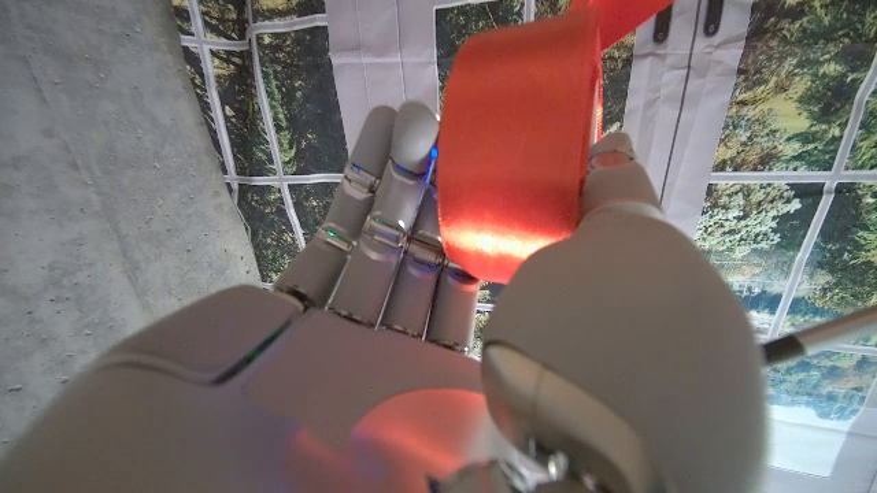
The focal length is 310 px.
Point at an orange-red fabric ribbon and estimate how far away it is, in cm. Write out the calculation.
Location: (520, 149)
Opposite edges: (446, 84), (590, 145)
Size in the image = sqrt((590 - 446)**2 + (145 - 84)**2) = 156 px
Real size ~ 4.6 cm
Depth = focal length * real size / size in the image = 310 * 4.6 / 156 = 9.1 cm
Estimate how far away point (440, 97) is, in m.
0.422
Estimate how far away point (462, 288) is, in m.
0.118
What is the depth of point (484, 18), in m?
0.374
